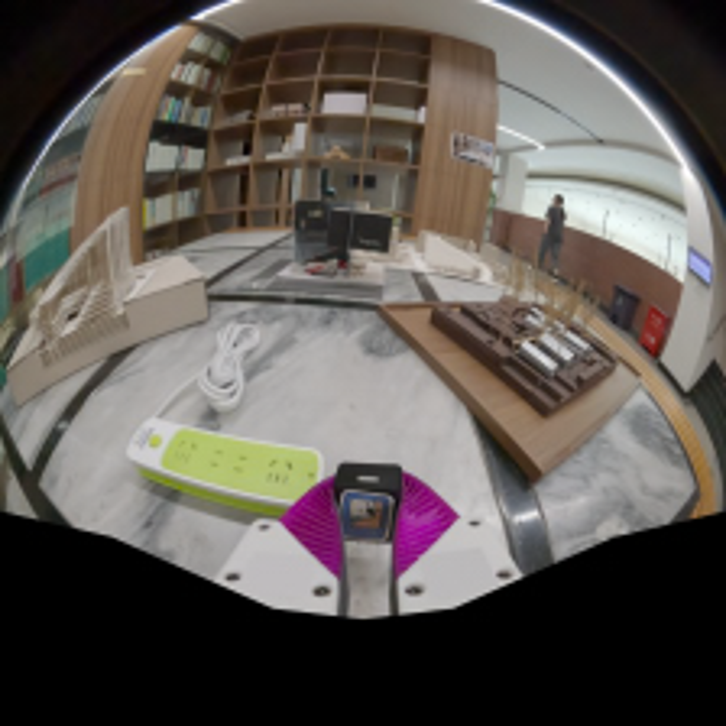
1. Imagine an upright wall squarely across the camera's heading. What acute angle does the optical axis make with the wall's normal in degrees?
about 33°
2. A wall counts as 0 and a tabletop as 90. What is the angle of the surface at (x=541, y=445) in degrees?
about 90°
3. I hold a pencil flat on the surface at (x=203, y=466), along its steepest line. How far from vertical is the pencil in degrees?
about 90°
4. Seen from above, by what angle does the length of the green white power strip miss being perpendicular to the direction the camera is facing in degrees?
about 2°
